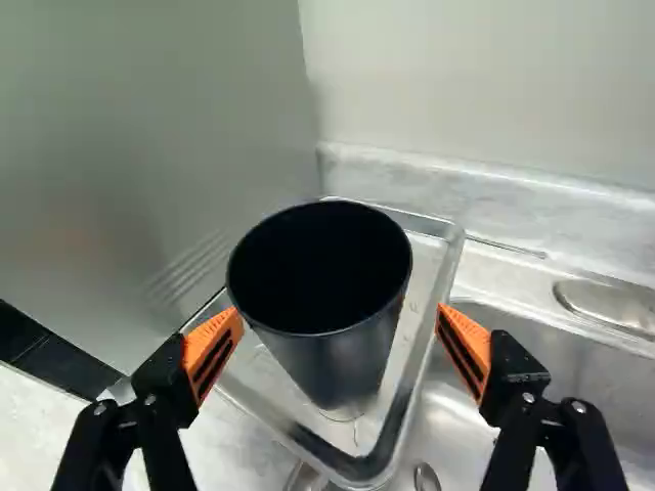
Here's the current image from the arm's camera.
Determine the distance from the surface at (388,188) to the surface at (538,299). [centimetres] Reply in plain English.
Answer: The distance from the surface at (388,188) to the surface at (538,299) is 25 centimetres.
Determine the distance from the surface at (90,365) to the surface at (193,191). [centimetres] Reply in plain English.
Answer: The distance from the surface at (90,365) to the surface at (193,191) is 16 centimetres.
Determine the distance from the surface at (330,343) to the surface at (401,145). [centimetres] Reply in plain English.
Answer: The distance from the surface at (330,343) to the surface at (401,145) is 36 centimetres.
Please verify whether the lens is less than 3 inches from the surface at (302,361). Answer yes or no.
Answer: No.
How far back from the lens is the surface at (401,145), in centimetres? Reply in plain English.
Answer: In this image, the depth of the surface at (401,145) is roughly 38 centimetres.
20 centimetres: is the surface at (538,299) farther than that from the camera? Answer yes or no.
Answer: Yes.
